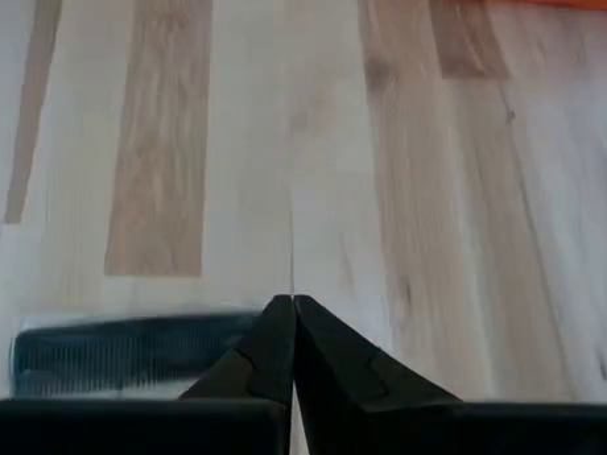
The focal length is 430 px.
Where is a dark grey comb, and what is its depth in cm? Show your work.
Location: (144, 351)
Opposite edges: (132, 319), (139, 386)
Size in the image = √((139 − 132)² + (386 − 319)²) = 67 px
True size ≈ 2.9 cm
Depth = focal length × true size ÷ size in the image = 430 × 2.9 ÷ 67 = 18.6 cm
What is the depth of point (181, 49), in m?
0.242
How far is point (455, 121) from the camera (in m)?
0.228
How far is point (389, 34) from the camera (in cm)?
24.7
